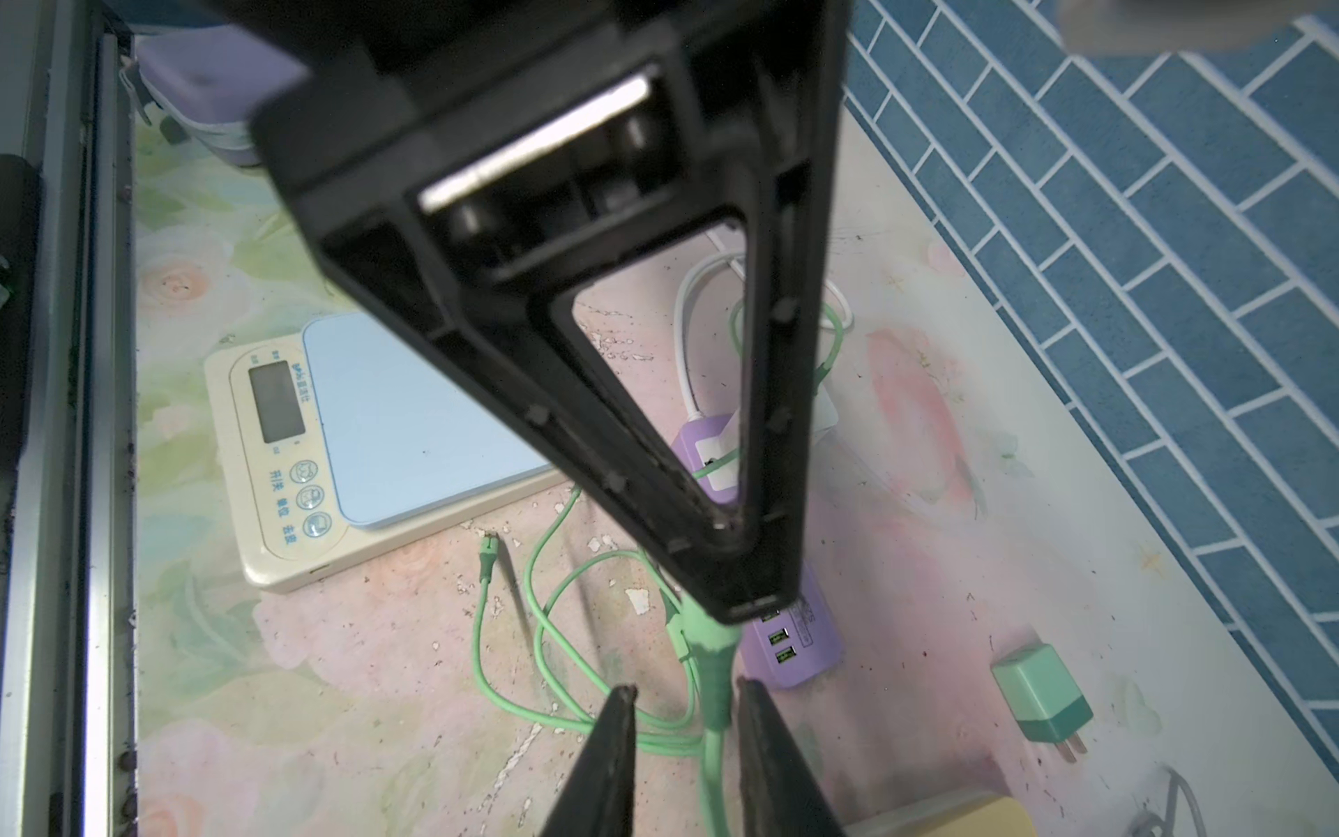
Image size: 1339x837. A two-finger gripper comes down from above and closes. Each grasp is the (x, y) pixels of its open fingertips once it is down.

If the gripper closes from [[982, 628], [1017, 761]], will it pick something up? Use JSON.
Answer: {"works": false, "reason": "slips"}

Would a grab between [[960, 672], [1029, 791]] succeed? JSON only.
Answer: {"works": false, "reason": "misses"}

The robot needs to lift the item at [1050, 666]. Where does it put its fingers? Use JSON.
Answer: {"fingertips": [[1012, 631], [1046, 762]]}

